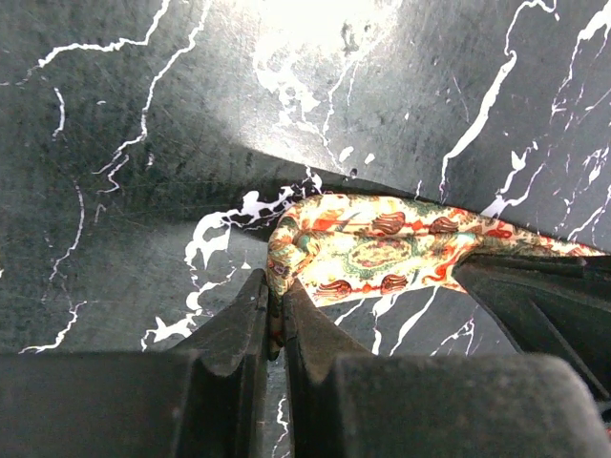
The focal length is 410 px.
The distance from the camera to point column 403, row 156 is 0.182 m.
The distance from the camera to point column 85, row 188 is 0.142 m.
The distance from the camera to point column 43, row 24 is 0.116 m.
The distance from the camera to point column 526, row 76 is 0.183 m.
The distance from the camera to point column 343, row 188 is 0.180 m.
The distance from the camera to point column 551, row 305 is 0.185 m.
